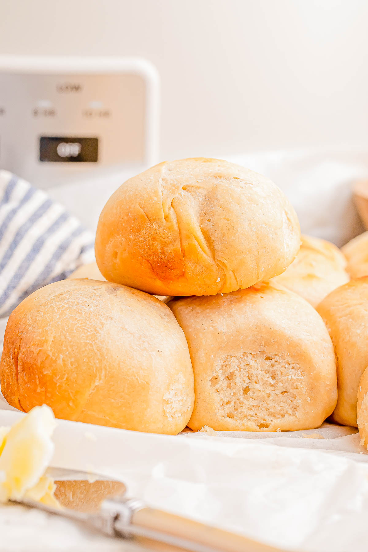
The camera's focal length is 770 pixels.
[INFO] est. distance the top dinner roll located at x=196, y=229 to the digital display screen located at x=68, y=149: 10.4 inches
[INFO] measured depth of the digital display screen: 19.9 inches
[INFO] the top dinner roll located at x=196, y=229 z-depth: 10.4 inches
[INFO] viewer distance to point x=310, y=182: 20.7 inches
